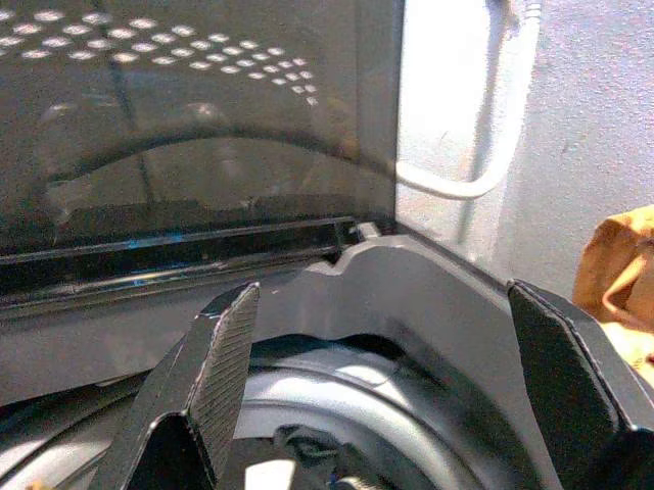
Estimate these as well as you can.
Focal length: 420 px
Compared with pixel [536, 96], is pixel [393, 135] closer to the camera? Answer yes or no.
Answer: Yes.
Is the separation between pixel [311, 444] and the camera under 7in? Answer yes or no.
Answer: No.
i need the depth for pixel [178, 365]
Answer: 2.9in.
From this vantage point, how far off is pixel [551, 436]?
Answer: 3.3in.
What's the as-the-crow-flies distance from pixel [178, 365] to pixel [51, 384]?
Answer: 12.3in.
